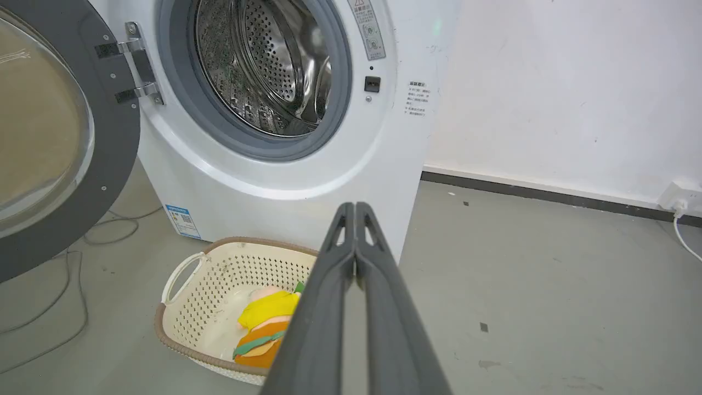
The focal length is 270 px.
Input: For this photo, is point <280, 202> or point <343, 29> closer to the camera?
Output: point <343, 29>
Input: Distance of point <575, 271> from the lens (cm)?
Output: 72.3 centimetres
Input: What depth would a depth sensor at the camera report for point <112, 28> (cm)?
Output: 42.5 centimetres
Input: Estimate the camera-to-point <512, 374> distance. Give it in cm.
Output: 52.1 centimetres
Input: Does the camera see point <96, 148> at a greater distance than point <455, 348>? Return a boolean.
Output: false
